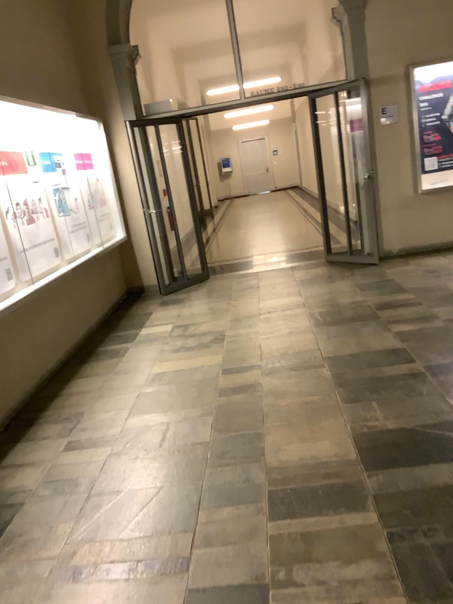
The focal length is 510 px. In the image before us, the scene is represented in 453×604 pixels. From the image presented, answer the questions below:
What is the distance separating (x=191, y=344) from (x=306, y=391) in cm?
145

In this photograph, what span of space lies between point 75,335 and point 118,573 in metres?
2.98

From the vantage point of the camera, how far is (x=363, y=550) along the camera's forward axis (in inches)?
74.7

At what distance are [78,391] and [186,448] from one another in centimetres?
136

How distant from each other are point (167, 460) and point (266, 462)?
21.5 inches

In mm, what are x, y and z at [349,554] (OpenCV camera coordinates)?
(462, 968, 1888)

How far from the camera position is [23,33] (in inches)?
173

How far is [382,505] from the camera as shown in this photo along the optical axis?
210 centimetres

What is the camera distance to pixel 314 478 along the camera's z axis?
92.4 inches

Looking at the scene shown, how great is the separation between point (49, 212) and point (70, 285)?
692mm

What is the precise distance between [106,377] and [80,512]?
1.67 meters

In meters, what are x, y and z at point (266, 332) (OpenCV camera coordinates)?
(0.36, 0.32, 4.37)

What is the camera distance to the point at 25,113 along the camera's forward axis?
432cm

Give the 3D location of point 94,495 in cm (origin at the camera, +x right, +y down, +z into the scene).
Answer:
(-65, 99, 250)

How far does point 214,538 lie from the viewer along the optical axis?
81.9 inches

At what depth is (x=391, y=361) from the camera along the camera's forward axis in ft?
11.3

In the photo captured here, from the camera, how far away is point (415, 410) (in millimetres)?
2764

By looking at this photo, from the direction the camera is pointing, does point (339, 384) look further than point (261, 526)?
Yes

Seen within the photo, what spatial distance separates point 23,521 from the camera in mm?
2391

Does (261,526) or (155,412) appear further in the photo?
(155,412)
